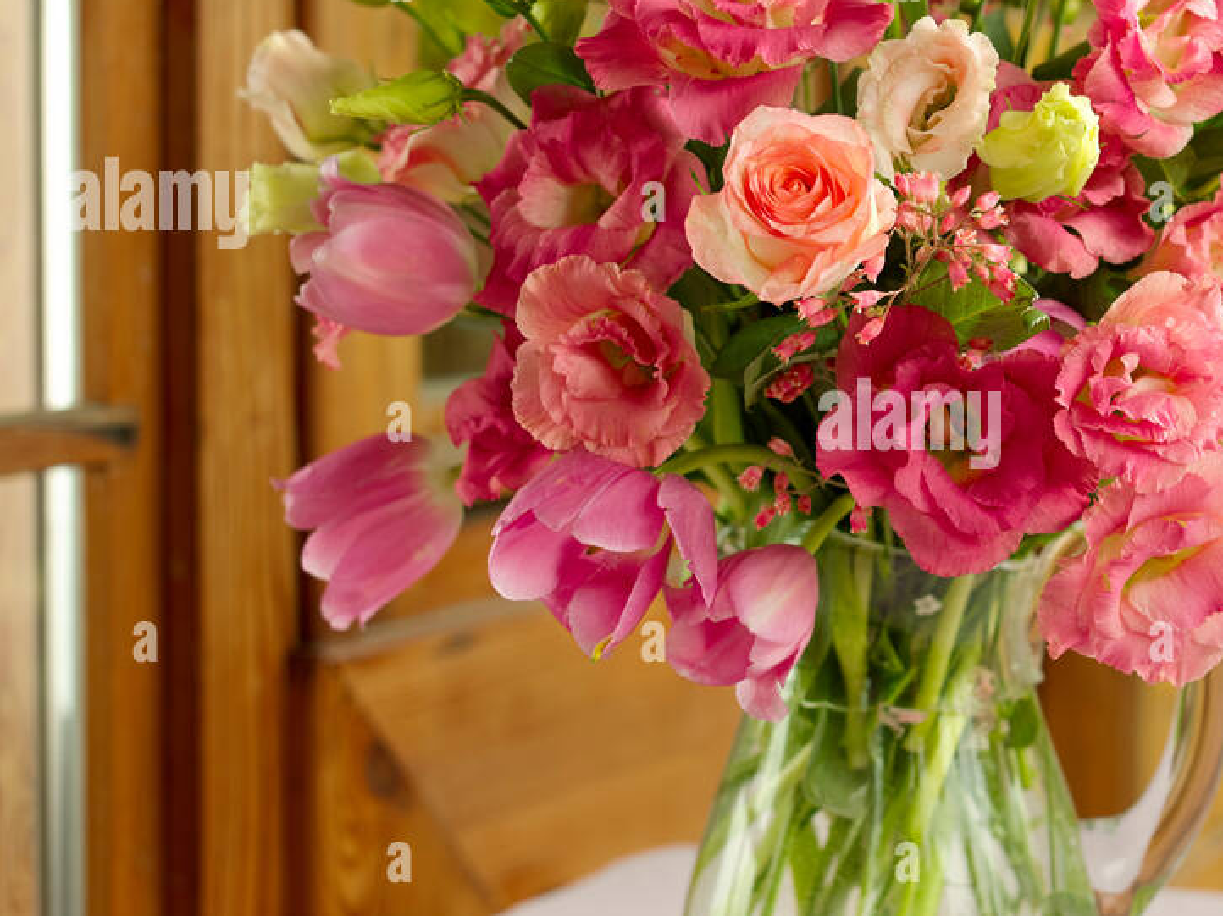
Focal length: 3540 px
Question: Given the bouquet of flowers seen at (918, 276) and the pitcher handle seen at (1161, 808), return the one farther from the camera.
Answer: Probably the pitcher handle.

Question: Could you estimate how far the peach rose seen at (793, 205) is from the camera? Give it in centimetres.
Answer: 108.9 cm.

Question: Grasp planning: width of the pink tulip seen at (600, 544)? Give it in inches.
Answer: Around 2.6 in, I'd say.

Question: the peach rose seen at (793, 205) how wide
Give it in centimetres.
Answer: 6.5 cm, roughly.

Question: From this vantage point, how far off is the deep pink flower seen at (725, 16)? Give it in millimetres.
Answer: Roughly 1115 mm from the viewpoint.

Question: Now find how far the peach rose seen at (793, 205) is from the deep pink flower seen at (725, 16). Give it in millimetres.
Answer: Around 71 mm.

